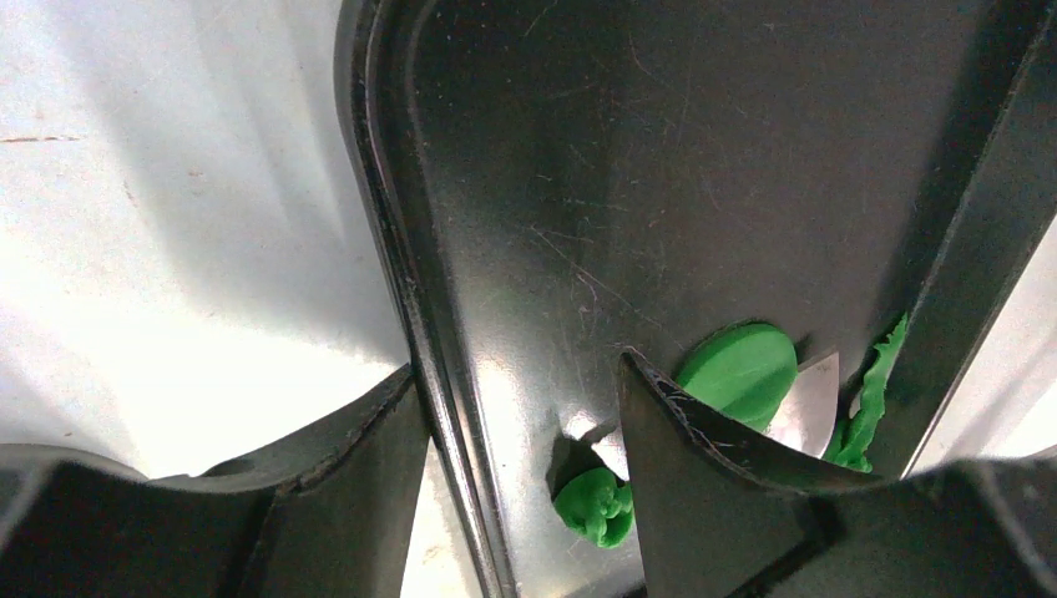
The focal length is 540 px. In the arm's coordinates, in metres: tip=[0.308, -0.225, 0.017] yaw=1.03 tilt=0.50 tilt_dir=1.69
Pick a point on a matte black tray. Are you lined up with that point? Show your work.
Matte black tray: at (658, 171)
Where the gripper would land: (511, 345)
Error right in the picture ≈ 0.045 m
Error up in the picture ≈ 0.046 m
Picture right, in the arm's axes = (cos(yaw), sin(yaw)) = (cos(1.03), sin(1.03)) = (0.515, 0.857)
Picture up, in the arm's axes = (-sin(yaw), cos(yaw)) = (-0.857, 0.515)
Move = error right · picture right + error up · picture up = 0.045 · (0.515, 0.857) + 0.046 · (-0.857, 0.515) = (-0.016, 0.062) m
Target = tip + move = (0.308, -0.225) + (-0.016, 0.062) = (0.292, -0.163) m
Length of the move = √((-0.016)² + 0.062²) = 0.064 m
Lined up (within 0.02 m)? 0.064 ≥ 0.02, so no
